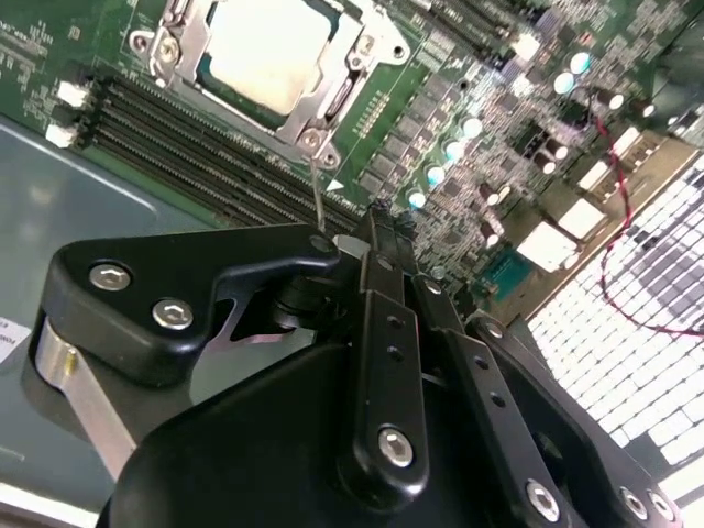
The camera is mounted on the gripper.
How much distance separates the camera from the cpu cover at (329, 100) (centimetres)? 18.8
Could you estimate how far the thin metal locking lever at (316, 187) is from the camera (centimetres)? 21.2
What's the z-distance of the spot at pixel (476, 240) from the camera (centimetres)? 22.8
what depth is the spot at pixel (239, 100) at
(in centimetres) 19.0
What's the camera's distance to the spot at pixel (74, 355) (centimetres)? 7.1
